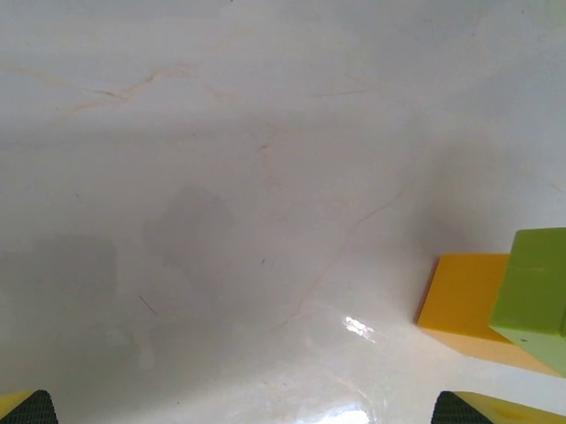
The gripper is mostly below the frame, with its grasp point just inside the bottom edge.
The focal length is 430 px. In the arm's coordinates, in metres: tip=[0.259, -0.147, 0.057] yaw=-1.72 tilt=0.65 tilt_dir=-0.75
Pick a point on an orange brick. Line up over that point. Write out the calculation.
Orange brick: pixel (464, 305)
Spot straight below the gripper: (188, 375)
Error right in the picture ≈ 0.092 m
Error up in the picture ≈ 0.019 m
Picture right, in the arm's axes = (cos(yaw), sin(yaw)) = (cos(-1.72), sin(-1.72)) = (-0.149, -0.989)
Picture up, in the arm's axes = (-sin(yaw), cos(yaw)) = (0.989, -0.149)
Move = error right × picture right + error up × picture up = 0.092 × (-0.149, -0.989) + 0.019 × (0.989, -0.149) = (0.005, -0.094) m
Target = tip + move = (0.259, -0.147) + (0.005, -0.094) = (0.264, -0.241) m
Length of the move = √(0.005² + (-0.094)²) = 0.094 m
Already lined up (within 0.02 m)? 0.094 ≥ 0.02, so no
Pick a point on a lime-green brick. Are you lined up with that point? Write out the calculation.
Lime-green brick: pixel (545, 280)
Spot straight below the gripper: (188, 375)
Error right in the picture ≈ 0.080 m
Error up in the picture ≈ 0.028 m
Picture right, in the arm's axes = (cos(yaw), sin(yaw)) = (cos(-1.72), sin(-1.72)) = (-0.149, -0.989)
Picture up, in the arm's axes = (-sin(yaw), cos(yaw)) = (0.989, -0.149)
Move = error right × picture right + error up × picture up = 0.080 × (-0.149, -0.989) + 0.028 × (0.989, -0.149) = (0.016, -0.083) m
Target = tip + move = (0.259, -0.147) + (0.016, -0.083) = (0.275, -0.230) m
Length of the move = √(0.016² + (-0.083)²) = 0.085 m
Lined up (within 0.02 m)? 0.085 ≥ 0.02, so no
